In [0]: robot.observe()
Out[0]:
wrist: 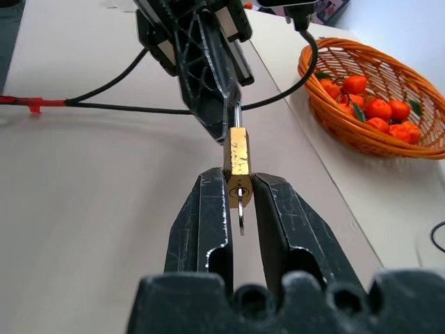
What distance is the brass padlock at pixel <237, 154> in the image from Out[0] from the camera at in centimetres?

10.5

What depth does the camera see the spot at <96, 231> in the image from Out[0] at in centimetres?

23.4

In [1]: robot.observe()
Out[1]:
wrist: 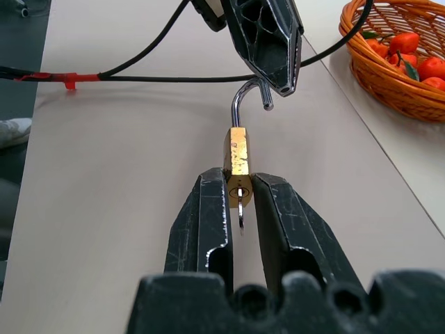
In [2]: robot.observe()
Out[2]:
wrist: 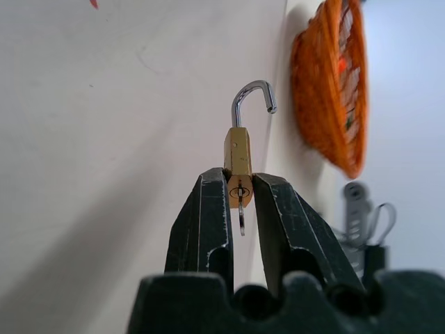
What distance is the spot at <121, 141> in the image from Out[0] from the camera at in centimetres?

29.6

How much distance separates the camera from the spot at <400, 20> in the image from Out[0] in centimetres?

66.2

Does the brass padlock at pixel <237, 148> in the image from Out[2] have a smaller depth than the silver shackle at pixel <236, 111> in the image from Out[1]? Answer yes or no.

yes

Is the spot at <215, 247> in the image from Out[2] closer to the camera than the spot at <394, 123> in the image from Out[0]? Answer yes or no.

yes

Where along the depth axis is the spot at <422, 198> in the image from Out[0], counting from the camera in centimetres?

40.5

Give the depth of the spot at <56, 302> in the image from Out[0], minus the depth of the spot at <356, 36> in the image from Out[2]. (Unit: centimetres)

-26.4

